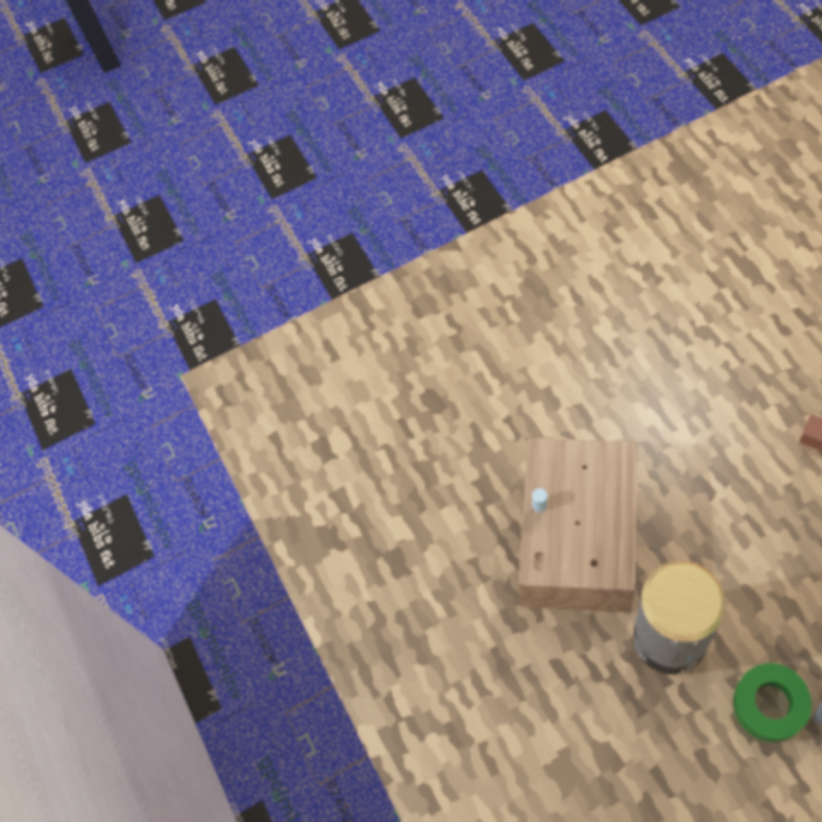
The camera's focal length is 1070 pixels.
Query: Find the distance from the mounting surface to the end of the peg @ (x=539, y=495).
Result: 2.4cm.
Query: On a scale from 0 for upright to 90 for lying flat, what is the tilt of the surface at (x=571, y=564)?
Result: 90 degrees.
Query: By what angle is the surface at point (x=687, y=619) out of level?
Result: 0 degrees.
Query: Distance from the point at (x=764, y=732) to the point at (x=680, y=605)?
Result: 15.0cm.
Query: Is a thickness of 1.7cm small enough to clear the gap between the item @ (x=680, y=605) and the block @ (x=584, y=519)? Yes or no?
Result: No.
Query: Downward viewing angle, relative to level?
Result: 62 degrees.
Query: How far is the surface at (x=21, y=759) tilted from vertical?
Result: 0 degrees.
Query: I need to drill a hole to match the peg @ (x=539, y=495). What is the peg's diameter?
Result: 1.3cm.
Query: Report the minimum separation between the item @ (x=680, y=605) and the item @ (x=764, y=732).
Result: 3.6cm.
